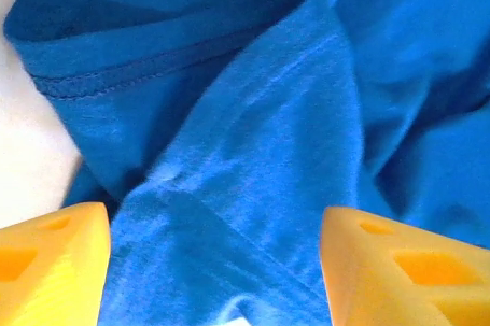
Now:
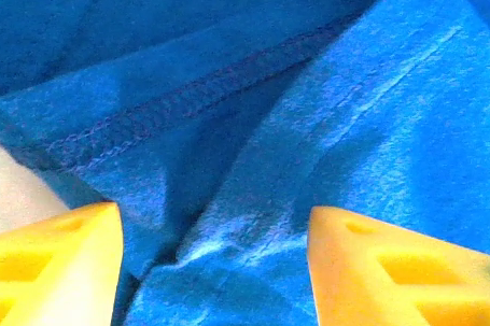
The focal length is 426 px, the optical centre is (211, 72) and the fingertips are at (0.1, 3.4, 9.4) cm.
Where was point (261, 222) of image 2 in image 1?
[203, 151]
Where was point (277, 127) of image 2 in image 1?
[221, 86]
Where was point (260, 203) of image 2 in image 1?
[204, 138]
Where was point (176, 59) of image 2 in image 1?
[152, 38]
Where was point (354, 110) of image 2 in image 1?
[269, 80]
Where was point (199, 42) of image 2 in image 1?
[170, 27]
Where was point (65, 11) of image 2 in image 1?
out of view
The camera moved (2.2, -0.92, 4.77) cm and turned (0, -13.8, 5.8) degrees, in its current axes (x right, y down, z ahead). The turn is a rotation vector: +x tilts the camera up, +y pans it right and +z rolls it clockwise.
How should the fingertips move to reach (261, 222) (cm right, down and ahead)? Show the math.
Same point in image 1: (203, 151)
Lens distortion: small
Without the rotation = (203, 151) rotated by (0, 13.8, -5.8) degrees = (315, 148)
Shift in y = 148 - 222 = -74 px
Pixels from centre = 148 - 72 = 76 px
Depth = (focal length * move down - pixels from centre * move ahead) / shift = (426 * (-0.92) - 76 * 4.77) / (-74) = (-391.92 - 362.52) / (-74) = -754.44 / (-74) = 10.2 cm
Right of the camera = (x - centre x) * depth / focal length = (261 - 211) * 10.2 / 426 = 1.2 cm
Down from the camera = (y - centre y) * depth / focal length = (222 - 72) * 10.2 / 426 = 3.6 cm
From the fingertips = (right, down, depth) - fingertips = (1.2, 3.6, 10.2) - (0.1, 3.4, 9.4) = (1.1, 0.2, 0.8) cm
Between the fingers? maybe
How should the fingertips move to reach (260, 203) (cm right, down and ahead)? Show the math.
Same point in image 1: (204, 138)
Lens distortion: small
Without the rotation = (204, 138) rotated by (0, 13.8, -5.8) degrees = (315, 135)
Shift in y = 135 - 203 = -68 px
Pixels from centre = 135 - 72 = 63 px
Depth = (focal length * move down - pixels from centre * move ahead) / shift = (426 * (-0.92) - 63 * 4.77) / (-68) = (-391.92 - 300.51) / (-68) = -692.43 / (-68) = 10.2 cm
Right of the camera = (x - centre x) * depth / focal length = (260 - 211) * 10.2 / 426 = 1.2 cm
Down from the camera = (y - centre y) * depth / focal length = (203 - 72) * 10.2 / 426 = 3.1 cm
From the fingertips = (right, down, depth) - fingertips = (1.2, 3.1, 10.2) - (0.1, 3.4, 9.4) = (1.1, -0.3, 0.8) cm
Between the fingers? maybe
